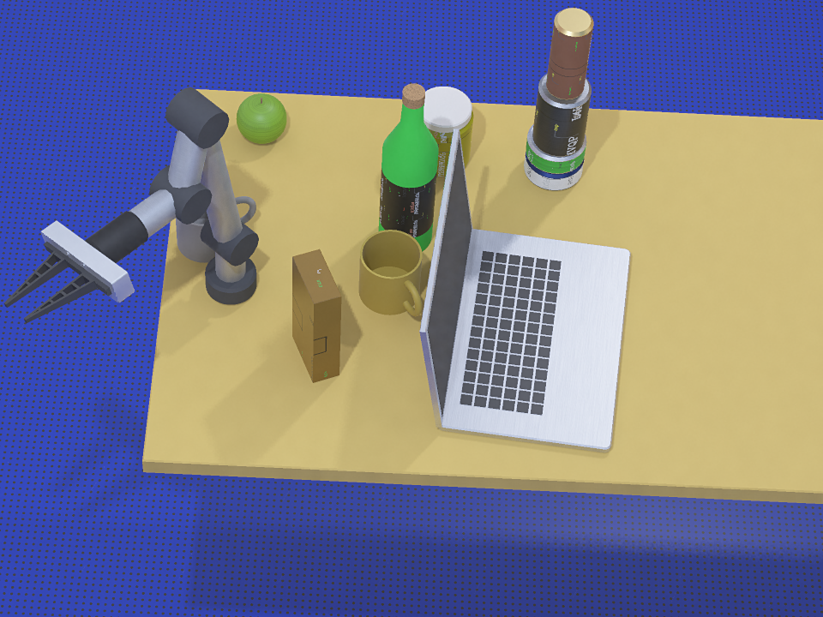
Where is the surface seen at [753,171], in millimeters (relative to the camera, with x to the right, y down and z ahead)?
(499, -199, 3389)

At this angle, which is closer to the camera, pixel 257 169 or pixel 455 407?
pixel 455 407

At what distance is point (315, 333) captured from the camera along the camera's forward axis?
9.984 ft

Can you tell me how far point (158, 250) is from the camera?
4.207 meters

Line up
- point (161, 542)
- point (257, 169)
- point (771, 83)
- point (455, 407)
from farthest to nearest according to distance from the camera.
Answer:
point (771, 83) → point (161, 542) → point (257, 169) → point (455, 407)

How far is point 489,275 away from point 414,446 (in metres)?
0.299

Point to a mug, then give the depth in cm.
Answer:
(391, 273), 324.5 cm

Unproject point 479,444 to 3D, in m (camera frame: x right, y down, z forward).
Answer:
(0.090, 0.180, 3.085)

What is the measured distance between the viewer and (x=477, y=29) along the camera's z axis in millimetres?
4568

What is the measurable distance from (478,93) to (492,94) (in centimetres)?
2.6

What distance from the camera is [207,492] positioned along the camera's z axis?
153.74 inches

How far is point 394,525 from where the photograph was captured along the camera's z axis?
12.732ft

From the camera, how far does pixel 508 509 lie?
3.909 meters

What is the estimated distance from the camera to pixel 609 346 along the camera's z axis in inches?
124.99

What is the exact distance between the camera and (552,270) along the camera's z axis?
3250mm

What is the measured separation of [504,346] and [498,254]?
0.160 meters

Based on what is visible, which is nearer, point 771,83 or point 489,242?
point 489,242

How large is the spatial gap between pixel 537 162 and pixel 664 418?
0.435 metres

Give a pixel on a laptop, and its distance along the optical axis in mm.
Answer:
(521, 330), 3184 mm
